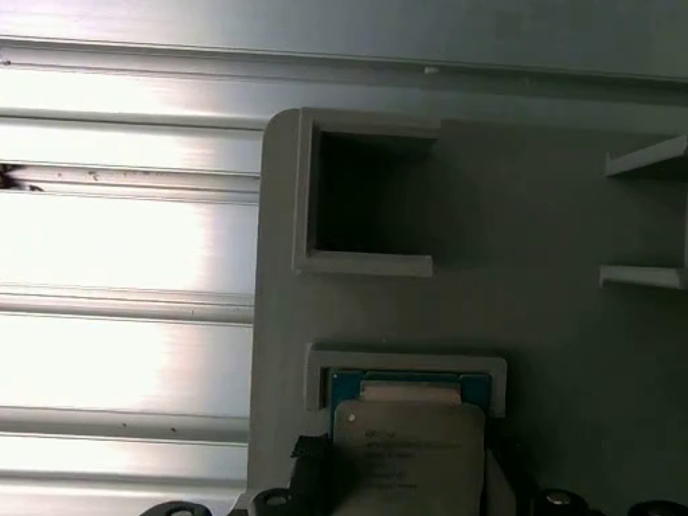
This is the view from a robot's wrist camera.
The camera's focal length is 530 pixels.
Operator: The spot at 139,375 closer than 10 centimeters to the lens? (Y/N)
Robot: N
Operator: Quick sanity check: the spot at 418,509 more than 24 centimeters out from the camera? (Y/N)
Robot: N
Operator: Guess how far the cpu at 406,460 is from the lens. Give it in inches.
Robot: About 5.8 inches
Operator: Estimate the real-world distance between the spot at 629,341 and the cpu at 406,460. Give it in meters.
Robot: About 0.081 meters
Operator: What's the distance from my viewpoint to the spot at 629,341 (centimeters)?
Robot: About 16.4 centimeters
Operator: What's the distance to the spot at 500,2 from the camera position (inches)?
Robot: About 6.6 inches
